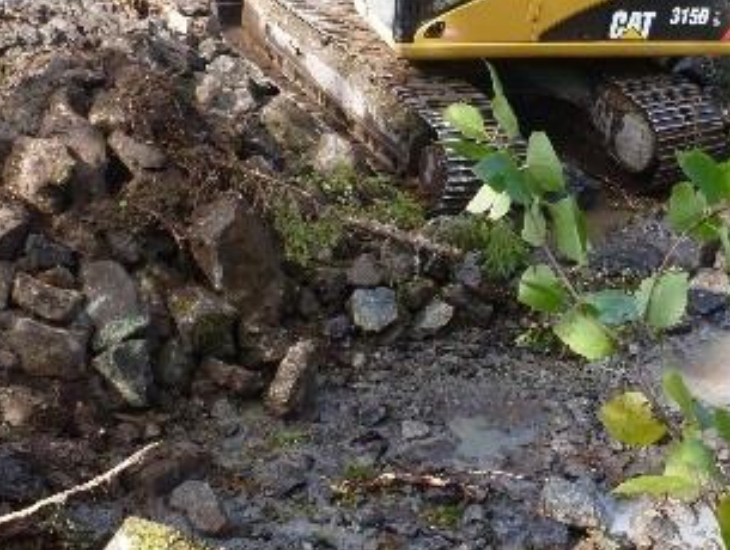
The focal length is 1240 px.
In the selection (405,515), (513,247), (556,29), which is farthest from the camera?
(556,29)

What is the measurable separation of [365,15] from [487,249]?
2373 mm

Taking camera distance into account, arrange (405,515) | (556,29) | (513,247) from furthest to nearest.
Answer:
(556,29) → (513,247) → (405,515)

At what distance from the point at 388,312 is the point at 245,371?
0.87m

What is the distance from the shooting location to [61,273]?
6031mm

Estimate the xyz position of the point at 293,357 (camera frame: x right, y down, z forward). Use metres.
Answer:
(-0.33, 0.38, 5.89)

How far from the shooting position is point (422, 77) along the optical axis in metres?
8.17

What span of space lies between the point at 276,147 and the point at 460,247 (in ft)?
5.38

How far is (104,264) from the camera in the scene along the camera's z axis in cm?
608

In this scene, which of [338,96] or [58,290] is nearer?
[58,290]

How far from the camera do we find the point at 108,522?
4956 mm

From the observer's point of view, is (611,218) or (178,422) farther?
(611,218)

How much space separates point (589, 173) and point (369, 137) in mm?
1722

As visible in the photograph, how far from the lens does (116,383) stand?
5.72 m

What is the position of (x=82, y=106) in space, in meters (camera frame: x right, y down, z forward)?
(-1.59, -0.96, 7.08)

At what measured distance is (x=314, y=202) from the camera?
22.9ft

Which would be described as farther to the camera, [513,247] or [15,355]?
[513,247]

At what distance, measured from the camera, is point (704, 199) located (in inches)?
57.4

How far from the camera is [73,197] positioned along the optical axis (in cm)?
645

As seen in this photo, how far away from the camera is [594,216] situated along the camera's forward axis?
26.9 ft

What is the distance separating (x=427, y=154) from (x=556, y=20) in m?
1.28

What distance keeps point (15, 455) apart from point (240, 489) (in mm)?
928

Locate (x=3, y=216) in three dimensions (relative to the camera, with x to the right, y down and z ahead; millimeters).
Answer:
(-1742, -290, 6119)
